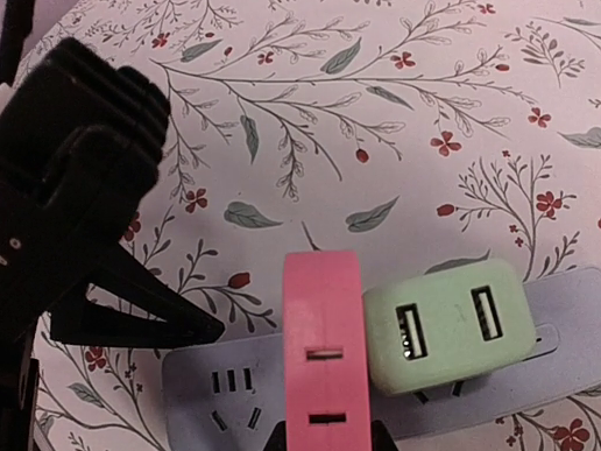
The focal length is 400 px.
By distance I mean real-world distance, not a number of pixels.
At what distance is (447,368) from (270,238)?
0.403 ft

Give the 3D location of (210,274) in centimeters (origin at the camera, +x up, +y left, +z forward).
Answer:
(-2.4, 4.4, 19.1)

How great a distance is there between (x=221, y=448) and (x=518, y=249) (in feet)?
0.473

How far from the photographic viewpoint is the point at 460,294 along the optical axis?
0.085 meters

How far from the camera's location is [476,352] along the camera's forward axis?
0.257 ft

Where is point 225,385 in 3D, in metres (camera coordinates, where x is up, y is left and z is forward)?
(-0.056, 0.027, 0.132)

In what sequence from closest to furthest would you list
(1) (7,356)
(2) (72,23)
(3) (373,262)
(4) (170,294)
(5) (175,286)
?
(1) (7,356)
(4) (170,294)
(3) (373,262)
(5) (175,286)
(2) (72,23)

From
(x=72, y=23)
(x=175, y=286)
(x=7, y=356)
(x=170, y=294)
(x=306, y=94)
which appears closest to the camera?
(x=7, y=356)

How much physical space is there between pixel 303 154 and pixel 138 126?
6.05 inches

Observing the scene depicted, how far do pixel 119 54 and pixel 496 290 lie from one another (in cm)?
33.6

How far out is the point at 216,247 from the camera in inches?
7.70

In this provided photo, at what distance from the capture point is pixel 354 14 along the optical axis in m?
0.237

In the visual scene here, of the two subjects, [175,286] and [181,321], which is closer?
[181,321]

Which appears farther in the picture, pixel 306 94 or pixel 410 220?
pixel 306 94

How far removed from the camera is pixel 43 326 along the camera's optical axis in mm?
209

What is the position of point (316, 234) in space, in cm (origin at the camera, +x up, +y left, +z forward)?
(-0.4, -0.7, 18.4)

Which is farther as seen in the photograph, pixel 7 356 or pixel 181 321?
pixel 181 321

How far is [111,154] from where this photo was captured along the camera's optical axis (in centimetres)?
4.7

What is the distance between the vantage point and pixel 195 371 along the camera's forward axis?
137mm

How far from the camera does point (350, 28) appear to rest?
23.2 cm

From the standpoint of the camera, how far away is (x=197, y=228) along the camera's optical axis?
203mm

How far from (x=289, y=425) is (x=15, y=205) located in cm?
6.0

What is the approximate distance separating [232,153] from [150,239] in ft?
0.215
